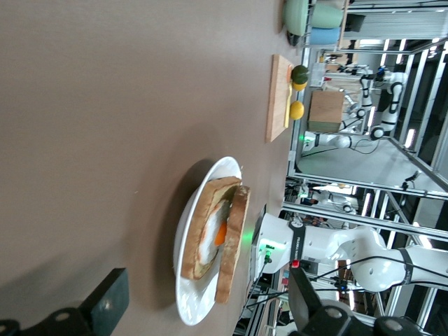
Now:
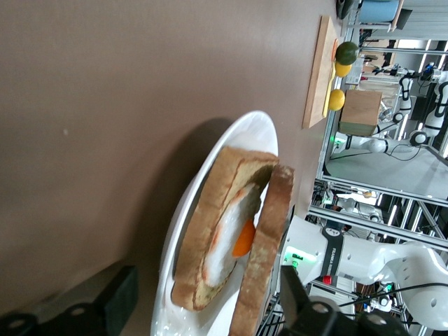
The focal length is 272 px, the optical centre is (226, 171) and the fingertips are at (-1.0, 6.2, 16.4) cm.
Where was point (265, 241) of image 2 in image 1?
[232, 234]
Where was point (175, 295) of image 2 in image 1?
[182, 270]
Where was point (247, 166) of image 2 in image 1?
[219, 191]
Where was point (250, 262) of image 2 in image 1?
[224, 247]
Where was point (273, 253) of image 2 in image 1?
[237, 240]
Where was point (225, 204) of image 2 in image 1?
[208, 214]
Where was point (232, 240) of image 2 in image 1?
[214, 235]
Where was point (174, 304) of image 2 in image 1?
[182, 275]
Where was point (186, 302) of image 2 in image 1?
[189, 274]
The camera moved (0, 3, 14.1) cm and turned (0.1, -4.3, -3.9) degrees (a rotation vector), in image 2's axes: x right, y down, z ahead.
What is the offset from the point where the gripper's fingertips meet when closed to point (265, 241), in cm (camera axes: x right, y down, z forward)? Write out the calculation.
Same point in image 1: (232, 234)
Lens distortion: small
Corrected for the turn = (232, 234) rotated by (-0.1, 4.3, 3.9) degrees = (248, 236)
Shift in x = 248 − 265 = -17 px
Pixels from centre = 248 − 226 = 22 px
Depth = (focal length × move right − pixels from centre × move ahead) / shift = (272 × 0 − 22 × 14.1) / (-17) = (0 − 310.2) / (-17) = -310.2 / (-17) = 18.2 cm
Right of the camera = (x − centre x) × depth / focal length = (265 − 226) × 18.2 / 272 = 2.6 cm
Down from the camera = (y − centre y) × depth / focal length = (241 − 171) × 18.2 / 272 = 4.7 cm
Offset = (right, down, depth) − fingertips = (2.6, 4.7, 18.2) − (-1.0, 6.2, 16.4) = (3.6, -1.5, 1.8) cm
Between the fingers? no
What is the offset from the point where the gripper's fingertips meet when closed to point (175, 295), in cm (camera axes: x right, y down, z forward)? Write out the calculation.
Same point in image 1: (182, 270)
Lens distortion: small
Corrected for the turn = (182, 270) rotated by (-0.1, 4.3, 3.9) degrees = (196, 267)
Shift in y = 267 − 295 = -28 px
Pixels from centre = 267 − 171 = 96 px
Depth = (focal length × move down − pixels from centre × move ahead) / shift = (272 × 3 − 96 × 14.1) / (-28) = (816 − 1353.6) / (-28) = -537.6 / (-28) = 19.2 cm
Right of the camera = (x − centre x) × depth / focal length = (175 − 226) × 19.2 / 272 = -3.6 cm
Down from the camera = (y − centre y) × depth / focal length = (295 − 171) × 19.2 / 272 = 8.8 cm
Offset = (right, down, depth) − fingertips = (-3.6, 8.8, 19.2) − (-1.0, 6.2, 16.4) = (-2.6, 2.6, 2.8) cm
Between the fingers? no
